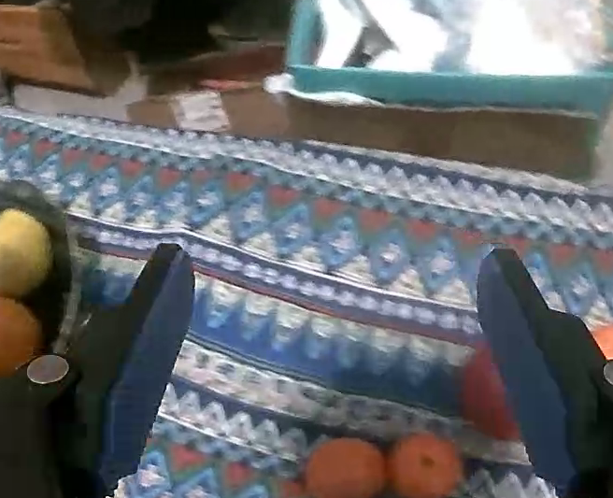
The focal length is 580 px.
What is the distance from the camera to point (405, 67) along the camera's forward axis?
57.3 cm

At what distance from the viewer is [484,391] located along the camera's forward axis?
32.9 centimetres

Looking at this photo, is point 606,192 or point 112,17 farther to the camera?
point 112,17

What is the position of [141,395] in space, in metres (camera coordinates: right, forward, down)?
(-0.027, 0.092, 0.025)

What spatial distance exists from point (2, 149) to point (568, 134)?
590 millimetres

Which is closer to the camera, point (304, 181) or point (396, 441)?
point (396, 441)

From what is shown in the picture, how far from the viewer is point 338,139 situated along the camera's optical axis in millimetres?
623

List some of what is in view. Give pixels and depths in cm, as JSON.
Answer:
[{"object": "tablecloth", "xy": [357, 260], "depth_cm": 42.5}, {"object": "bowl", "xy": [67, 260], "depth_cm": 42.3}, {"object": "orange", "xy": [2, 336], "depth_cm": 37.0}, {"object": "crate", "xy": [450, 82], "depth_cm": 52.9}]

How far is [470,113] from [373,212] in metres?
0.204

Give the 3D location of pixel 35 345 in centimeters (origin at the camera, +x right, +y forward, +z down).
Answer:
(-19.6, 38.9, 7.9)

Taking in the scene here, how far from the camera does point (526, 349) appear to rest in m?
0.090

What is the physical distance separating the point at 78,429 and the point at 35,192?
1.341 ft

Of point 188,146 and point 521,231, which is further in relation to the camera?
point 188,146

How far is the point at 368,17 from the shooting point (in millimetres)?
587

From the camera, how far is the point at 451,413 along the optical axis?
1.222 ft

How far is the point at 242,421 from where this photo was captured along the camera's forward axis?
0.374m

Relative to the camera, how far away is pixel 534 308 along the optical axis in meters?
0.093

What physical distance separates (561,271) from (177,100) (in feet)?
2.053
